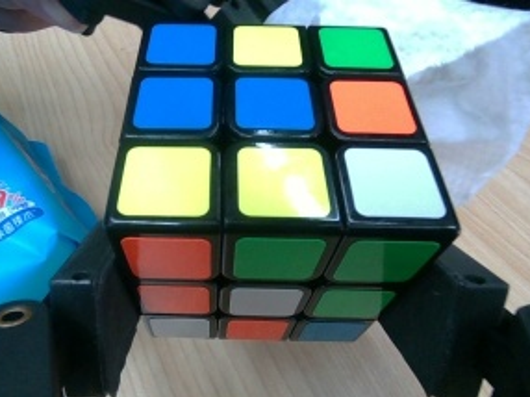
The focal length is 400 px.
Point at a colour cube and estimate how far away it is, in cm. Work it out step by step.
Position in the image: (280, 217)
Opposite edges: (114, 179), (444, 186)
Span in pixels = sqrt((444 - 114)**2 + (186 - 179)**2) = 330 px
Physical span ~ 4.8 cm
Distance from the camera = focal length * physical span / span in pixels = 400 * 4.8 / 330 = 5.8 cm
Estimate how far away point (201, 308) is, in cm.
8.0
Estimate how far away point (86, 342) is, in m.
0.062
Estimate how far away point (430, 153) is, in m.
0.062
